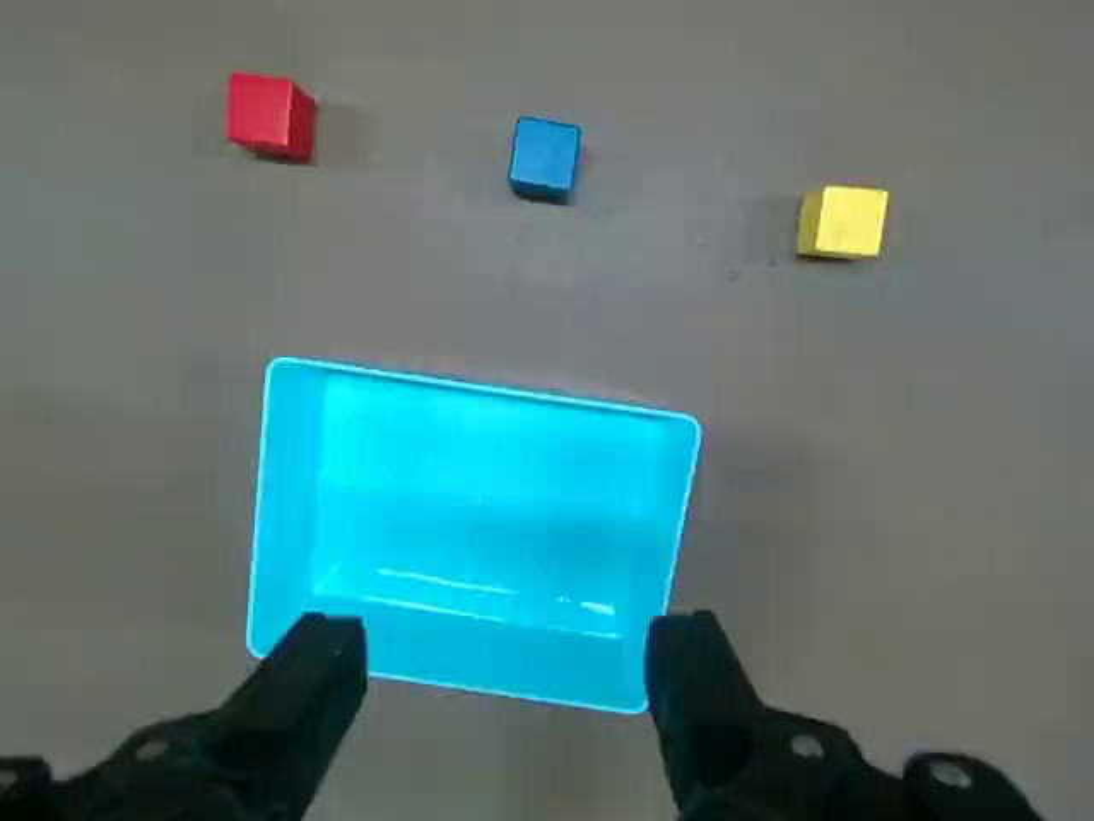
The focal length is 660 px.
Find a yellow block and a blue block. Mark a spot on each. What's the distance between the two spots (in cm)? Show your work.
Yellow block: at (843, 223), depth ≈ 50.2 cm
Blue block: at (542, 156), depth ≈ 49.7 cm
Difference in the image plane ≈ 23.5 cm
Depth difference = 50.2 − 49.7 = 0.5 cm
Total distance = √(difference in the image plane² + depth difference²) = √(23.5² + 0.5²) = 23.5 cm
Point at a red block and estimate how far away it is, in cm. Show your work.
Pixel: (270, 115)
Opposite edges: (228, 112), (314, 123)
Span in the image = √((314 − 228)² + (123 − 112)²) = 87 px
Actual span ≈ 6.4 cm
Distance from the camera = focal length × actual span ÷ span in the image = 660 × 6.4 ÷ 87 = 48.6 cm
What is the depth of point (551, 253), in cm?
55.6
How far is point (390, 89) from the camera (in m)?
0.537
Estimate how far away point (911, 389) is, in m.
0.569
